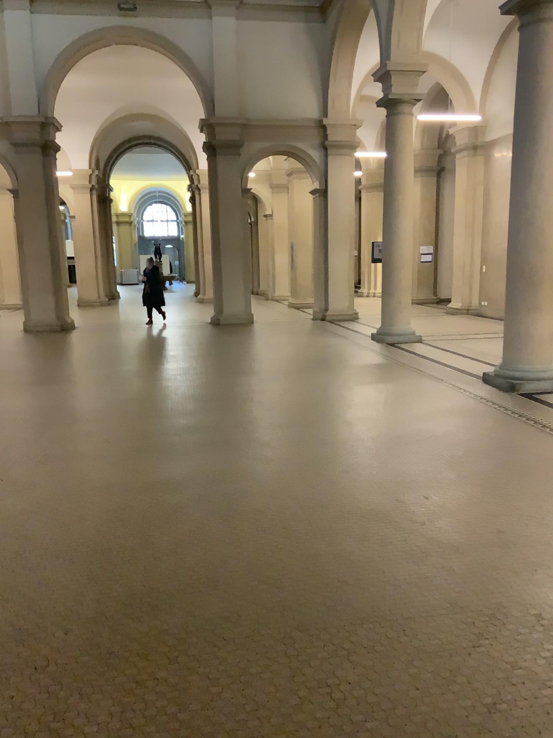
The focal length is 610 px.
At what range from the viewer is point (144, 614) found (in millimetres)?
2721

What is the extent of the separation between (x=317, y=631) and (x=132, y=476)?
2.22 metres

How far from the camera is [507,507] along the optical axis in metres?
3.77

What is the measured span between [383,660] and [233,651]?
591 millimetres

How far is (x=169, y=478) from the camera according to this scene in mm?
4355

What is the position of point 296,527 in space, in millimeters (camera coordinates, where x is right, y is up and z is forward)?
(124, -963, 3547)

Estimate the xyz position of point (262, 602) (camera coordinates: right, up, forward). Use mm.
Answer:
(-60, -1099, 2791)

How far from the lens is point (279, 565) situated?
3.12 m

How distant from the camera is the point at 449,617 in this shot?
2.65 metres

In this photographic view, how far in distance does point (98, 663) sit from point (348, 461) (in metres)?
2.58

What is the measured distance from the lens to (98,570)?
3.11 metres

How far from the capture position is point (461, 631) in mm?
2553

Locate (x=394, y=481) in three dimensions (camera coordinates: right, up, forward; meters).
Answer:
(0.82, -0.83, 4.22)

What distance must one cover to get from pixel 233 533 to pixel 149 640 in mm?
1008

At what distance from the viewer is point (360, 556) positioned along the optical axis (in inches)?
126

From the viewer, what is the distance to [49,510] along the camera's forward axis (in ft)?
12.7
